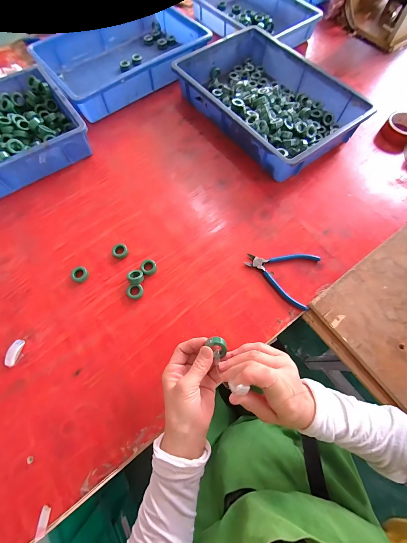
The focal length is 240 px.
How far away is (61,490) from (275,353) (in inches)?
14.98

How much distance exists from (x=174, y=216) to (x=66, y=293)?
0.889 feet

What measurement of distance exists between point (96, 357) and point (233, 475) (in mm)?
290

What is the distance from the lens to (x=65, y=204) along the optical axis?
55.6 cm

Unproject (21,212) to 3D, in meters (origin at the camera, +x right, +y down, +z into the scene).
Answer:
(-0.422, -0.137, 0.552)

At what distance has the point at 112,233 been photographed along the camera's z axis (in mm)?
522

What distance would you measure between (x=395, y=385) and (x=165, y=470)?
387 mm

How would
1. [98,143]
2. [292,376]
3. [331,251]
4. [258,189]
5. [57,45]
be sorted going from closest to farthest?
[292,376], [331,251], [258,189], [98,143], [57,45]

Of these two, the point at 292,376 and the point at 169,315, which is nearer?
the point at 292,376

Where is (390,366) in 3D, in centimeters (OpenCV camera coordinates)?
(32.1, 16.3, 40.8)

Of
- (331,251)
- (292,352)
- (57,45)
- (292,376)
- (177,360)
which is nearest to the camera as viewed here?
(292,376)

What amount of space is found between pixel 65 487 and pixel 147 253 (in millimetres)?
399

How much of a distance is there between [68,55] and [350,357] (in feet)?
3.54

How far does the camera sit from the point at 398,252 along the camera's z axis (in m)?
0.48

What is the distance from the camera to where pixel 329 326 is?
43.6 centimetres

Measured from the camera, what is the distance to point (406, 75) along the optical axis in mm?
724

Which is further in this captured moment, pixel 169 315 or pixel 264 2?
pixel 264 2

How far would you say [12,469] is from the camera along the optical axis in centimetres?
36.1

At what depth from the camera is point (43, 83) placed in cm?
59.6

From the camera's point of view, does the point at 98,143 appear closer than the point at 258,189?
No

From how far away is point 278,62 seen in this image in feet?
2.18

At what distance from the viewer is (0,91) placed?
1.968 ft

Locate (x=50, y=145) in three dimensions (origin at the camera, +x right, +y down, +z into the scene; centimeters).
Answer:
(-33.2, -27.4, 51.6)
